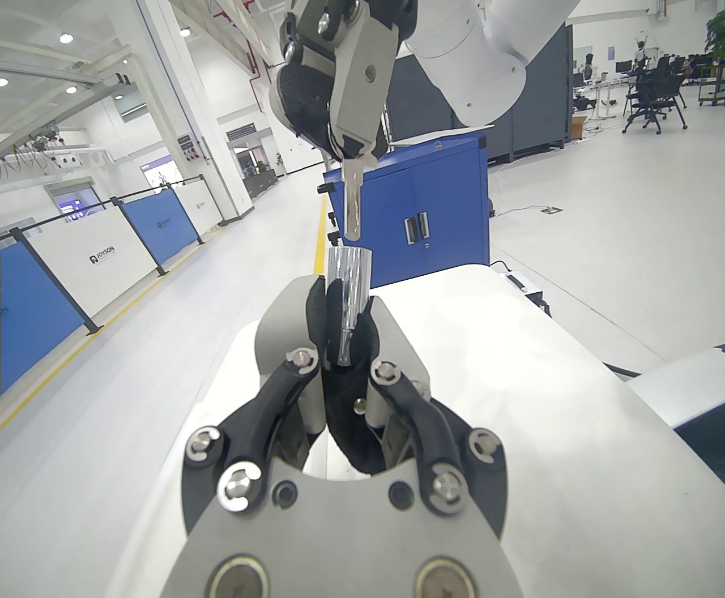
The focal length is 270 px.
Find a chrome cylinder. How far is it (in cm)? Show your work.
Pixel: (348, 264)
Endpoints: (345, 365), (350, 246)
Span in the image = sqrt((350 - 345)^2 + (365 - 246)^2) = 119 px
Real span ≈ 5.0 cm
Depth = focal length * real span / span in the image = 270 * 5.0 / 119 = 11.3 cm
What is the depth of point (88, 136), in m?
4.846
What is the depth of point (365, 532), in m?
0.054
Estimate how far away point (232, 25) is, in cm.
547.0
